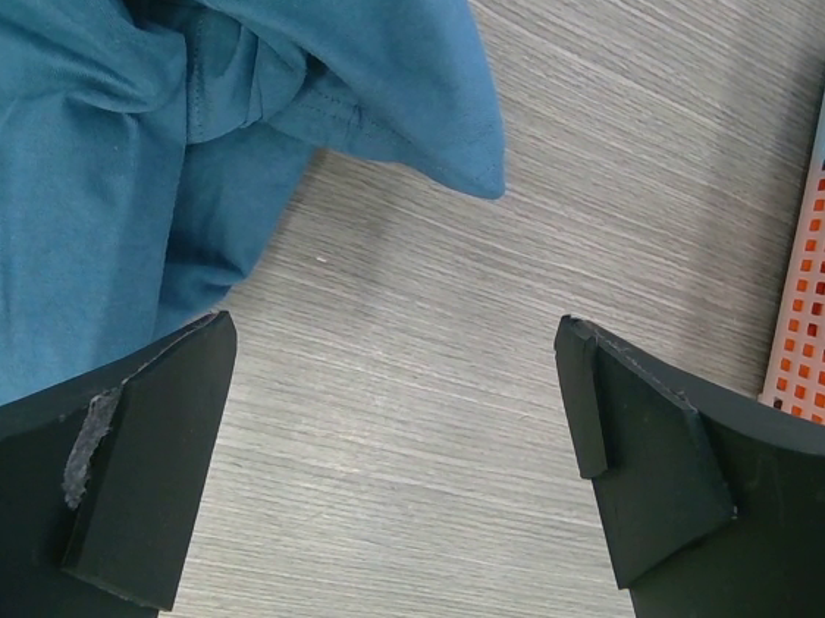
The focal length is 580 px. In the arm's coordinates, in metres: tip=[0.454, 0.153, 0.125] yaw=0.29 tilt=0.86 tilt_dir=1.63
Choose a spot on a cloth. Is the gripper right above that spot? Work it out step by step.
Cloth: at (146, 74)
Spot straight below the gripper: (337, 296)
Error right in the picture: about -0.067 m
Error up in the picture: about 0.075 m
Picture right, in the arm's axes = (cos(yaw), sin(yaw)) = (cos(0.29), sin(0.29)) = (0.958, 0.286)
Picture up, in the arm's axes = (-sin(yaw), cos(yaw)) = (-0.286, 0.958)
Move = error right * picture right + error up * picture up = -0.067 * (0.958, 0.286) + 0.075 * (-0.286, 0.958) = (-0.086, 0.053) m
Goal = tip + move = (0.454, 0.153) + (-0.086, 0.053) = (0.368, 0.206) m
Distance to move = sqrt((-0.086)^2 + 0.053^2) = 0.101 m
Lined up (within 0.02 m)? 0.101 >= 0.02, so no
